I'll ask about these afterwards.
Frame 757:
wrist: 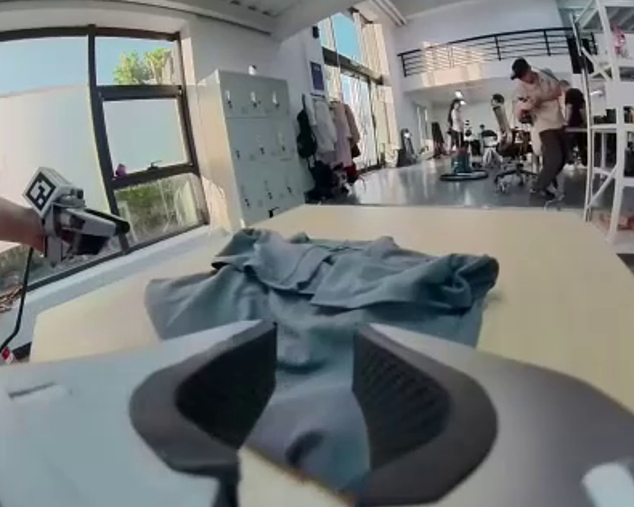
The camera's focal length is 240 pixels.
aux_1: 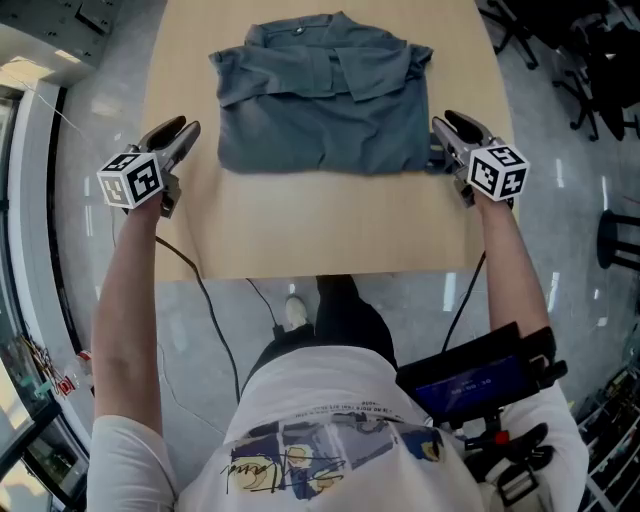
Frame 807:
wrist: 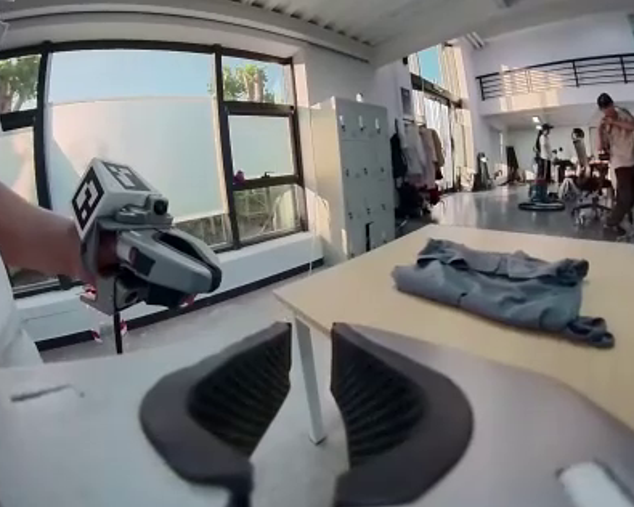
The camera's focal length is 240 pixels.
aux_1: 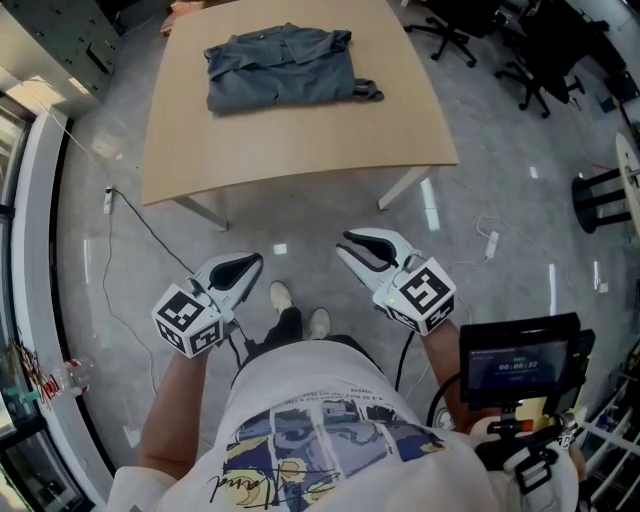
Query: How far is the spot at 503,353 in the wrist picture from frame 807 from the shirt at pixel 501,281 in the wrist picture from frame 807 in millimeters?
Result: 272
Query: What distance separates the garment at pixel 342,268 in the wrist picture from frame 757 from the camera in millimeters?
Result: 387
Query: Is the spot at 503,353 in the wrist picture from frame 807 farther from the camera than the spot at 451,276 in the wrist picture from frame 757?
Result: Yes
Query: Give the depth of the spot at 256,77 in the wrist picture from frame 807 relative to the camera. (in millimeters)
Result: 2246
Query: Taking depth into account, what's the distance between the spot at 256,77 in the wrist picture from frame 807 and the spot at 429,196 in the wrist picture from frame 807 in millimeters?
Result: 3109
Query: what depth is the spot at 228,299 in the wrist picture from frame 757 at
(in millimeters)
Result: 388
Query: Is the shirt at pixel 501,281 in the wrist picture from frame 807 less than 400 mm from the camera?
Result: No
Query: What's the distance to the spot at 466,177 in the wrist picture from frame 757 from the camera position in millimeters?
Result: 3483
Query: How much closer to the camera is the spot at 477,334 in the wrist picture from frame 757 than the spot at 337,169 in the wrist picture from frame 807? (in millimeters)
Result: 2068
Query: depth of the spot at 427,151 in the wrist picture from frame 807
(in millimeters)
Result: 3310
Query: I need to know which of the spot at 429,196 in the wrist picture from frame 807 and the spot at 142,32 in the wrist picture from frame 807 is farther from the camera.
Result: spot at 429,196 in the wrist picture from frame 807
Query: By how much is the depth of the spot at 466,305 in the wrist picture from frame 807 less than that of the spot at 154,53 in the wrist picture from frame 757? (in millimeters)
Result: 1172
